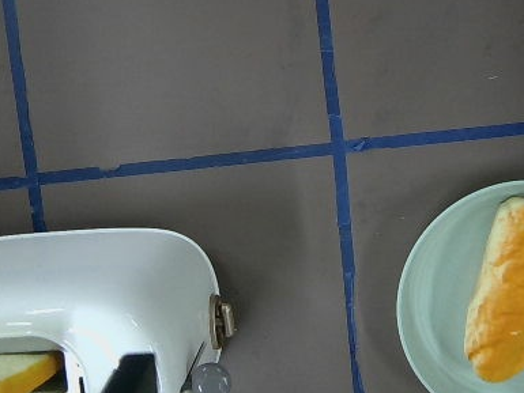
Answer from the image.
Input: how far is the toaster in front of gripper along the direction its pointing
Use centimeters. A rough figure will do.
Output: 20
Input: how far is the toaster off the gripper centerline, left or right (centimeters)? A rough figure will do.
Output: 13 left
